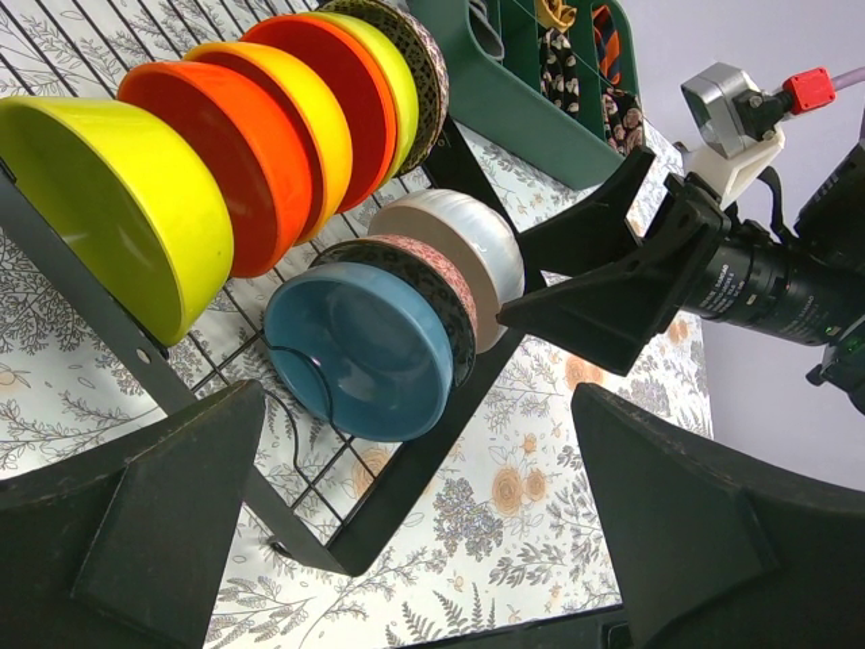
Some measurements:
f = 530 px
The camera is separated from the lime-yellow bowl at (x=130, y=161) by 0.193 m.
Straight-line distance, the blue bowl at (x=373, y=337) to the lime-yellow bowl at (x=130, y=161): 0.167 m.
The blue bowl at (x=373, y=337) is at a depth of 0.326 m.
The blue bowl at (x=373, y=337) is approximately 0.112 m in width.
